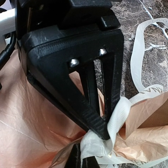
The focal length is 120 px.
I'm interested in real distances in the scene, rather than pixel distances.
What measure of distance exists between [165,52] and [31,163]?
24.9cm

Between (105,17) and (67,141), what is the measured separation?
0.407ft

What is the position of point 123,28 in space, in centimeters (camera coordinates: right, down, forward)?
(8.3, -11.6, 22.3)

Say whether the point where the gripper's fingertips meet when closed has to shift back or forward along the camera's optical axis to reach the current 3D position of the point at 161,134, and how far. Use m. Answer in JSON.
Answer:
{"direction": "back", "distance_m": 0.022}

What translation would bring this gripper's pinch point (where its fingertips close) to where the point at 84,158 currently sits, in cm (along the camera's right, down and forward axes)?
(0.2, -0.3, -2.0)

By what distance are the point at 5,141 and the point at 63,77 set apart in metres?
0.079

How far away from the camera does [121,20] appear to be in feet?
0.764

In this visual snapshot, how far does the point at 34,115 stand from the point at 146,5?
1.081ft

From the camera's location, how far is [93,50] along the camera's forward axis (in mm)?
68

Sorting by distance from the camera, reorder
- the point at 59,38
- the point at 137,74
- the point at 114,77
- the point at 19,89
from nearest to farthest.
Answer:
the point at 59,38 < the point at 114,77 < the point at 19,89 < the point at 137,74

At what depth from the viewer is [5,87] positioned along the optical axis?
0.098 m

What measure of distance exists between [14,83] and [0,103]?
2.5cm

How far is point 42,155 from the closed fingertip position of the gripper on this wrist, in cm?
4.3

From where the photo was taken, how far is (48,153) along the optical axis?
0.103 metres

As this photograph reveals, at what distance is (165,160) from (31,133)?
6.89 inches

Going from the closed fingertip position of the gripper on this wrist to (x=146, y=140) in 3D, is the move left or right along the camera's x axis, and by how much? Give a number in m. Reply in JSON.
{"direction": "right", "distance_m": 0.051}

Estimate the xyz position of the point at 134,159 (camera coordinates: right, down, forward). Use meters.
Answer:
(0.053, 0.076, 0.098)

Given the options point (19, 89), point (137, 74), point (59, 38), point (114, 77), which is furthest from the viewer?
point (137, 74)

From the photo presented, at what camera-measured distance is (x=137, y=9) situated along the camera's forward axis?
0.230m

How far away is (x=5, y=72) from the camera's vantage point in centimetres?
10.4

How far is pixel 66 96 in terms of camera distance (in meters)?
0.063

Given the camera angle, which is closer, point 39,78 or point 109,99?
point 39,78

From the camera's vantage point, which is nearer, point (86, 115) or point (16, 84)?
point (86, 115)

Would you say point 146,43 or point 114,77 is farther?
point 146,43

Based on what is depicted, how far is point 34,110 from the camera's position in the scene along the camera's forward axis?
0.111 m

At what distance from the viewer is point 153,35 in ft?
0.633

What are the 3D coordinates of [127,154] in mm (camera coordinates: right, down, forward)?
(45, 71, 102)
